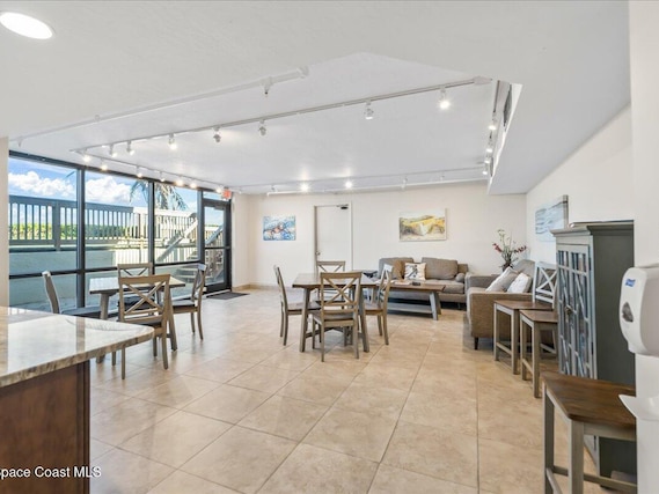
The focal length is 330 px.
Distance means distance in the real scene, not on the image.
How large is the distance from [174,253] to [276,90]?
501 cm

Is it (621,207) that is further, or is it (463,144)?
(463,144)

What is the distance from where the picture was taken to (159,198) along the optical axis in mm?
6196

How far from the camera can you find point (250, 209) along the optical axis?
8567 mm

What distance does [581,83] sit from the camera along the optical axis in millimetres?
2045

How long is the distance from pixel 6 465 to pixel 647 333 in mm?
1838

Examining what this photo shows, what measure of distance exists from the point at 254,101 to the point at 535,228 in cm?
495

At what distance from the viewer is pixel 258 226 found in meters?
8.54

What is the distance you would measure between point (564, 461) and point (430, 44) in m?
2.36

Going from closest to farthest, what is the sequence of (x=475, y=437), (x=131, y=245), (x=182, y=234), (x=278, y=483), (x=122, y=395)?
(x=278, y=483), (x=475, y=437), (x=122, y=395), (x=131, y=245), (x=182, y=234)

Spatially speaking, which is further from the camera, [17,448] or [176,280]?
[176,280]

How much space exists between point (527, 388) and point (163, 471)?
276 centimetres

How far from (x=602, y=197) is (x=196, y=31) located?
11.0 feet

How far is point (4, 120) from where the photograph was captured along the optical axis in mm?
2377

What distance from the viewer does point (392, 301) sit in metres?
6.27

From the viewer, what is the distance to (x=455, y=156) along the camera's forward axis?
15.4ft

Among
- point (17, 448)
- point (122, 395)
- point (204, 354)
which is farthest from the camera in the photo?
point (204, 354)

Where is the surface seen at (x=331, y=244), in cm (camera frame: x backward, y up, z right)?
(-806, 6, 4)

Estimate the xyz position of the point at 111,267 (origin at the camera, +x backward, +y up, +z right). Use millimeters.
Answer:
(-5304, -349, -3667)

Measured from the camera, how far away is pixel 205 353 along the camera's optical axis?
3.52 meters

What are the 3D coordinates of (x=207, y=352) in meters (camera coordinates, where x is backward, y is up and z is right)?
(-3.56, -1.17, -1.36)

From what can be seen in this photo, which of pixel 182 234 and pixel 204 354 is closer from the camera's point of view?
pixel 204 354

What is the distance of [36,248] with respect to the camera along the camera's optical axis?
4.39 meters
